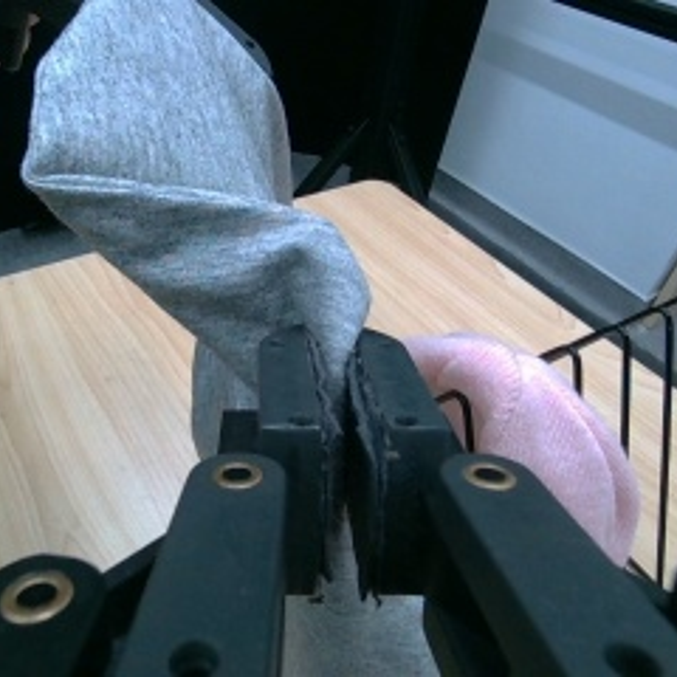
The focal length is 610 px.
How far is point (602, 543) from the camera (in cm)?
23.2
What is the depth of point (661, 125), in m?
1.30
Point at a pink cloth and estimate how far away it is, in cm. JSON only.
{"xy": [537, 427], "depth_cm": 22.2}
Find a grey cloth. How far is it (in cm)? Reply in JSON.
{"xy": [159, 148], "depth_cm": 11.0}
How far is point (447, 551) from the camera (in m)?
0.07
